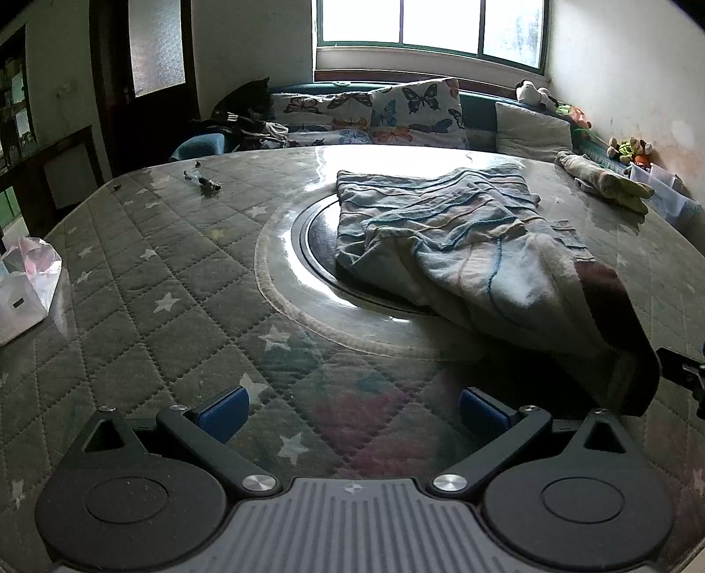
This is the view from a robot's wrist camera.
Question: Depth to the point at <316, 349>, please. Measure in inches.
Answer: 7.9 in

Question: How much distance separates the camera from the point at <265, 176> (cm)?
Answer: 43.7 cm

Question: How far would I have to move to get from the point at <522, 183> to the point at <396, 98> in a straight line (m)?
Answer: 1.624 m

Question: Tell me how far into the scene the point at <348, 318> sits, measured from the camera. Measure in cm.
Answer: 22.0 cm

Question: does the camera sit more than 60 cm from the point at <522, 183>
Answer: no

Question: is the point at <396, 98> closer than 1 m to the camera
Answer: no

